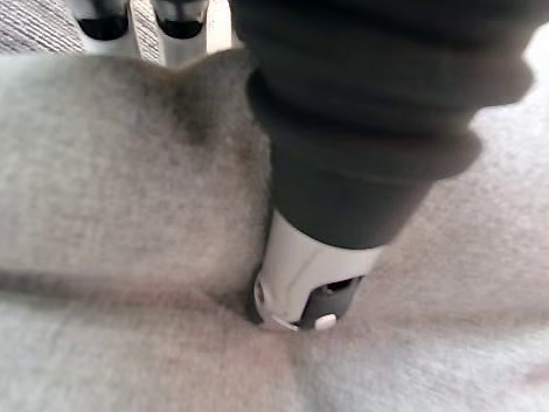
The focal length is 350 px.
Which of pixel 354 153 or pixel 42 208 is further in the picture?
pixel 42 208

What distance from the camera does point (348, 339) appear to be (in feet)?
0.350

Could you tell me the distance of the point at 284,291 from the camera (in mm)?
97

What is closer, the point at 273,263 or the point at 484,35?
the point at 484,35

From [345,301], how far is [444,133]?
0.055 m

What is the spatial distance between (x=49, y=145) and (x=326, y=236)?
0.084m

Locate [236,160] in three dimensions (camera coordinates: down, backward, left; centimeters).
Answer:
(-1.2, -9.1, 1.0)

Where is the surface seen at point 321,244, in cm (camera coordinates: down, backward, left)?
(0.9, -8.7, -1.1)

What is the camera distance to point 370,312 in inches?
4.25

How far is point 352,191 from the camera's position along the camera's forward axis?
69mm

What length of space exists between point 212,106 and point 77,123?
41 millimetres

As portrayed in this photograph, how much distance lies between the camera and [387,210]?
0.250 ft

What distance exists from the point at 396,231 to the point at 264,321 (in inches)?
1.79

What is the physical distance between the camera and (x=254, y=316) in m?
0.105

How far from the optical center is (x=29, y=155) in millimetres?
100

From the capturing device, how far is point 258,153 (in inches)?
3.58

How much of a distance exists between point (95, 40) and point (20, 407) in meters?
0.118

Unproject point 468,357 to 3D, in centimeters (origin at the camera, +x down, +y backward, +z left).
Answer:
(4.2, -10.3, -5.4)

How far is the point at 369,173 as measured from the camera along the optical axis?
0.064m

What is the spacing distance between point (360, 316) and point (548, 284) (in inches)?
2.11

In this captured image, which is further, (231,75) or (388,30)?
(231,75)
